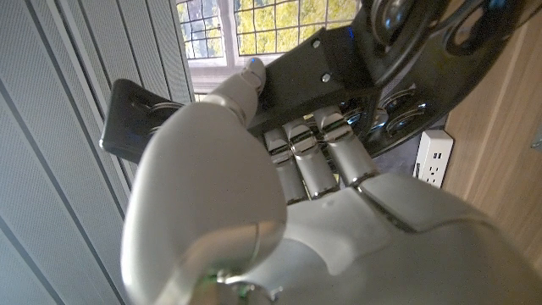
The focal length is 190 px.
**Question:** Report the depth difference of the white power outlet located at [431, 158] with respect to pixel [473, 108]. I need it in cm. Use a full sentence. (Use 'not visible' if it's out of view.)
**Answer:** The additional distance from the camera to the white power outlet located at [431, 158], beyond pixel [473, 108], is 9.7 centimeters.

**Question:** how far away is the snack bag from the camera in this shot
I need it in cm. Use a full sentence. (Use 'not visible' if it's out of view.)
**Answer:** not visible

